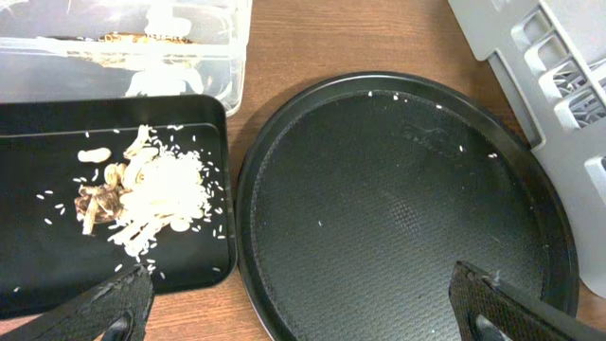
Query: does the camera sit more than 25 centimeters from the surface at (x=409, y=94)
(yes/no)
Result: Yes.
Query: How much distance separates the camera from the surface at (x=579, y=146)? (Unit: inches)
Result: 13.1
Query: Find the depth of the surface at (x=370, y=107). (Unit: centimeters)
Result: 38.6
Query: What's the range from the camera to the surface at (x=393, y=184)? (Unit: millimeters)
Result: 350
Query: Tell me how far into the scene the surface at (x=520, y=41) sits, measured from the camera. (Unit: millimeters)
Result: 395
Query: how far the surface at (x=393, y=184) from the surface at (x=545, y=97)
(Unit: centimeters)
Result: 21.8
